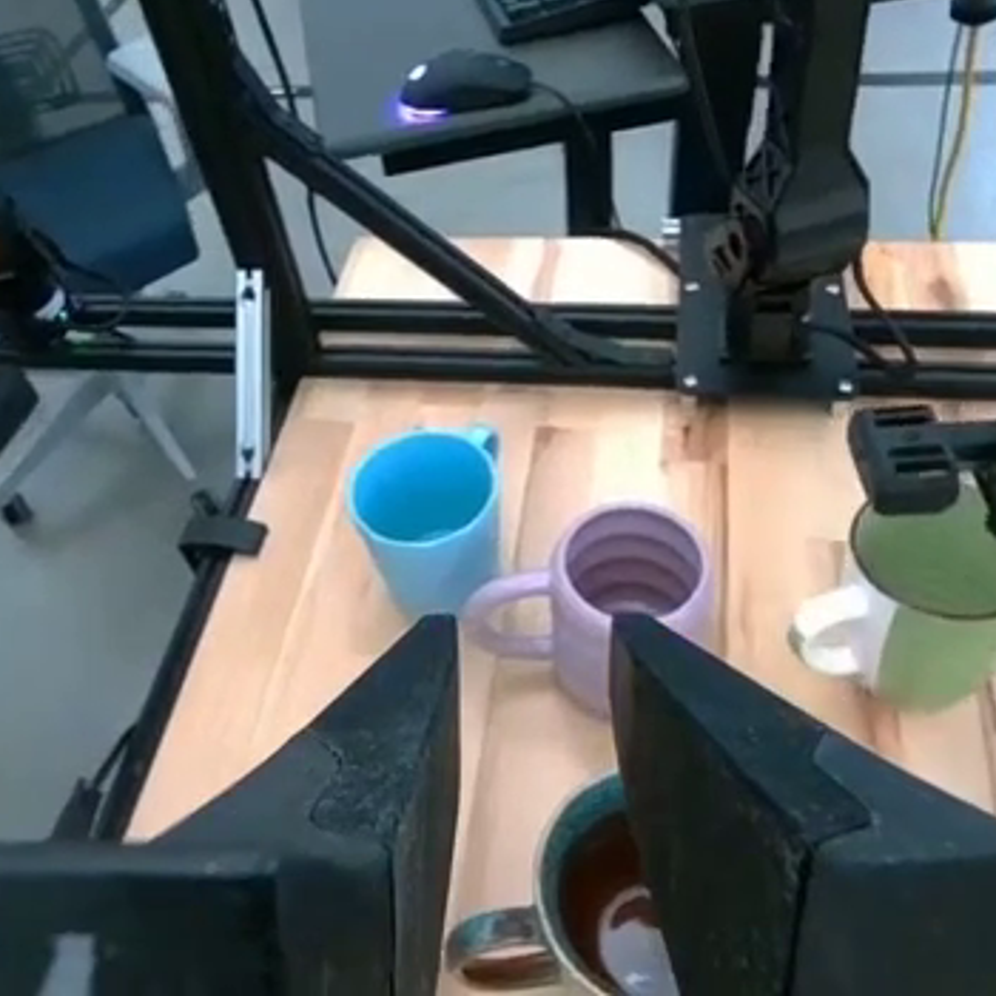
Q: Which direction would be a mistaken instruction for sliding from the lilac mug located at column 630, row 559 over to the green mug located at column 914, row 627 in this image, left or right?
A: left
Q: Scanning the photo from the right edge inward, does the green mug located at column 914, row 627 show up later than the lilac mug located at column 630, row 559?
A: no
